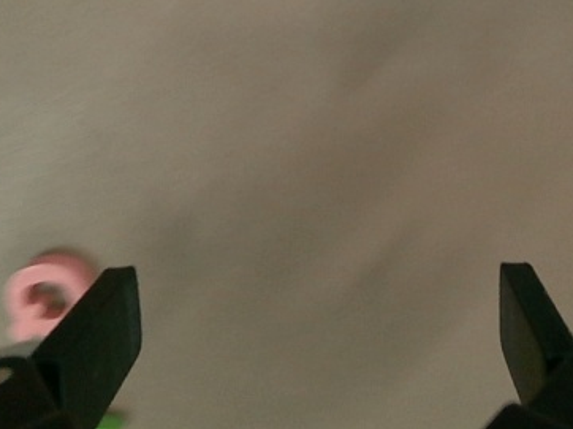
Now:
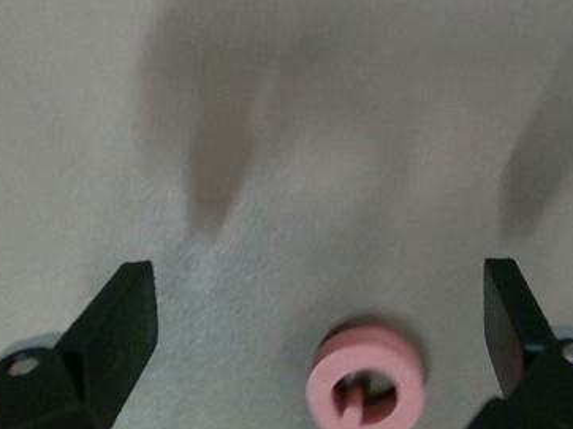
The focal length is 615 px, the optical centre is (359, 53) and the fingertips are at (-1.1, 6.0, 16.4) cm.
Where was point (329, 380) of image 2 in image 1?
[25, 281]
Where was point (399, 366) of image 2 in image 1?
[75, 285]
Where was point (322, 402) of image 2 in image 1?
[14, 295]
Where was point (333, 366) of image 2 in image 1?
[32, 274]
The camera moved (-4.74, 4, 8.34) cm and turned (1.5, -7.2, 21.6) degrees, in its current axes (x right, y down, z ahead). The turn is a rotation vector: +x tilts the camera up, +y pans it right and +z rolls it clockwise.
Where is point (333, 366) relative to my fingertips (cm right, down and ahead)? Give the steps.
Same point in image 1: (32, 274)
Lens distortion: small
With the camera's turn undone = (32, 274) rotated by (-1.5, 7.2, -21.6) degrees = (222, 369)
Disparity in x = 222 - 333 = -111 px
Pixels from centre = 222 - 359 = -137 px
Depth = (focal length * move right - pixels from centre * move ahead) / disparity = (615 * (-4.74) - (-137) * 8.34) / (-111) = (-2915.1 - (-1142.58)) / (-111) = -1772.52 / (-111) = 16.0 cm
Right of the camera = (x - centre x) * depth / focal length = (333 - 359) * 16.0 / 615 = -0.7 cm
Down from the camera = (y - centre y) * depth / focal length = (366 - 53) * 16.0 / 615 = 8.1 cm
From the fingertips = (right, down, depth) - fingertips = (-0.7, 8.1, 16.0) - (-1.1, 6.0, 16.4) = (0.4, 2.1, -0.4) cm
Between the fingers? no
